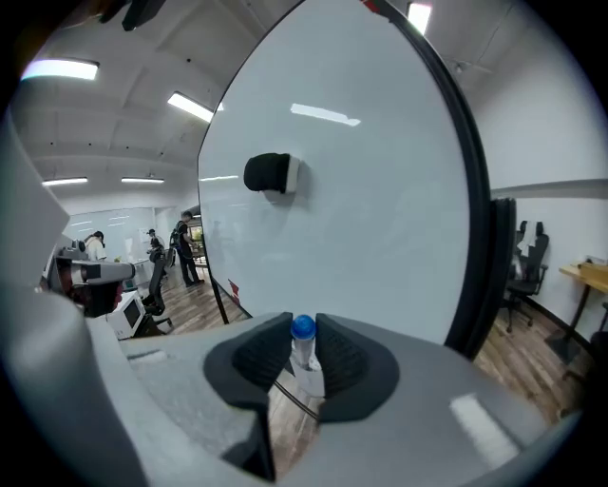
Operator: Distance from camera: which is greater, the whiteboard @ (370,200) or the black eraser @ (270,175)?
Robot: the black eraser
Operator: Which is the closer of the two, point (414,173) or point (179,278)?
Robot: point (414,173)
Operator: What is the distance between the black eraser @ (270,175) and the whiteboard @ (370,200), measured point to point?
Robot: 0.138 metres
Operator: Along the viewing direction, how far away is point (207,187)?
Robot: 0.641 metres
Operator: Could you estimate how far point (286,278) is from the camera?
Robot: 0.271 metres
